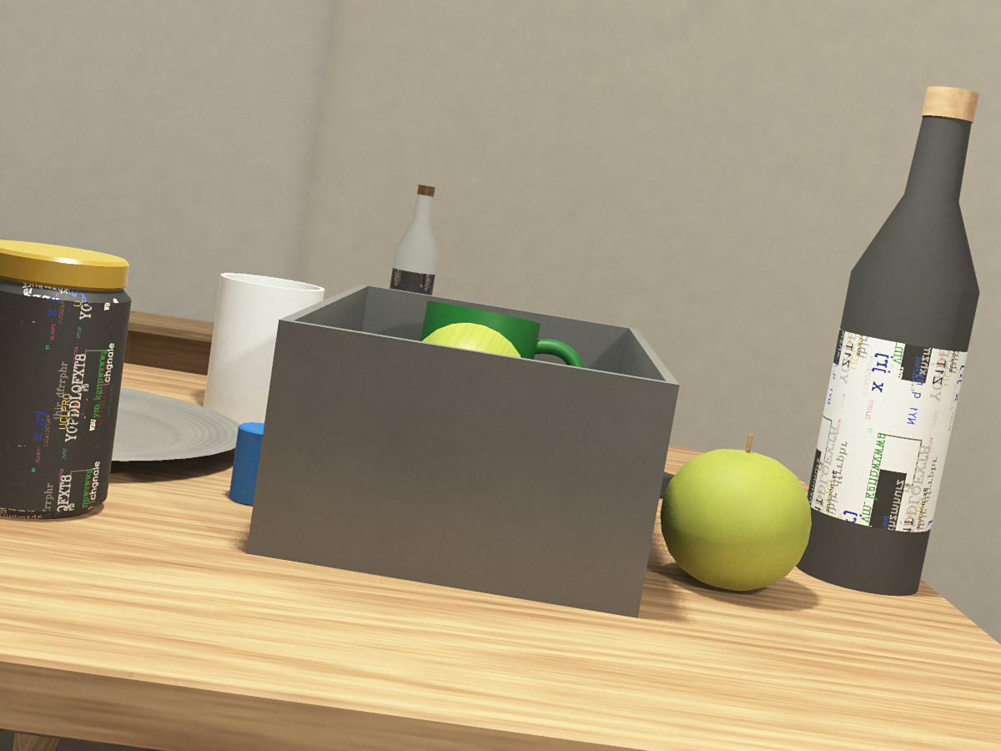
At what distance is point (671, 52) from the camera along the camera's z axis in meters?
3.73

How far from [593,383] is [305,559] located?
0.17 m

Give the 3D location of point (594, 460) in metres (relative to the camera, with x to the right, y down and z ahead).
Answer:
(0.047, 0.042, 0.660)

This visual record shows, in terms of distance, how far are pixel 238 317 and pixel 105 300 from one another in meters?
0.32

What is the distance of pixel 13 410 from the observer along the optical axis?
0.66 metres

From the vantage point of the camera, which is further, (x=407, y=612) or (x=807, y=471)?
(x=807, y=471)

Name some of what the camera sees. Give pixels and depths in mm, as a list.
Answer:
- bottle [897,373]: 778 mm
- jar [58,376]: 659 mm

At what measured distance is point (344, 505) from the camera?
667 mm

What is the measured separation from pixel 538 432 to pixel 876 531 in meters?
0.25

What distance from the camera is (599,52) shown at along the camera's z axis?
3.89 m

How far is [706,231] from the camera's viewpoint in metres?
3.67

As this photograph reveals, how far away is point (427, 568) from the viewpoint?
0.67m

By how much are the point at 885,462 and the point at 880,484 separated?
13mm

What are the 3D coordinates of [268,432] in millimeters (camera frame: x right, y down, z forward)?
(-116, 29, 664)

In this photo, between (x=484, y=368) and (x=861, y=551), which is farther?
(x=861, y=551)

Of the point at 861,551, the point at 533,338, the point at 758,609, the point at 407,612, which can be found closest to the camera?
the point at 407,612

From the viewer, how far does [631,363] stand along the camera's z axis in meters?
0.88

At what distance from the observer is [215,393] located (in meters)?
1.00
